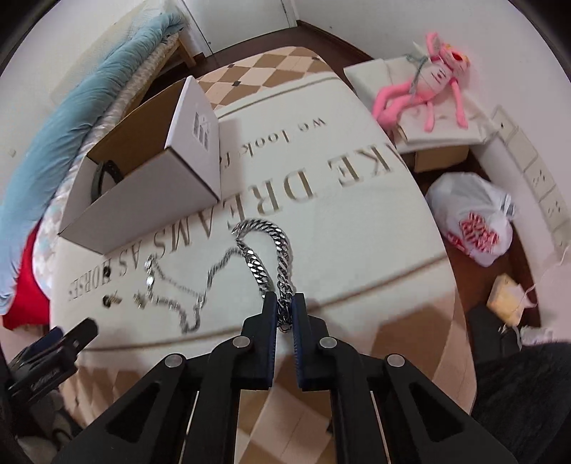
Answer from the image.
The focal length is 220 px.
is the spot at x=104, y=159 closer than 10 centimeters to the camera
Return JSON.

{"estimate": false}

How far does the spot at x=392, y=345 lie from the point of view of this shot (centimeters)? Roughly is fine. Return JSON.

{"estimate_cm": 11}

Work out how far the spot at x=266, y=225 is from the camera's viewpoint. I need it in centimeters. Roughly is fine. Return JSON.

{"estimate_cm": 16}

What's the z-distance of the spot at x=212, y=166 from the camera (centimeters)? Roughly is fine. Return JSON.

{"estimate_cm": 17}

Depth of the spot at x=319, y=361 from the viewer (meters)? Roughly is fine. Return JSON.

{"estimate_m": 0.07}

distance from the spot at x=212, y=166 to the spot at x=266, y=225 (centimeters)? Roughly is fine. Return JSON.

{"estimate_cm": 7}

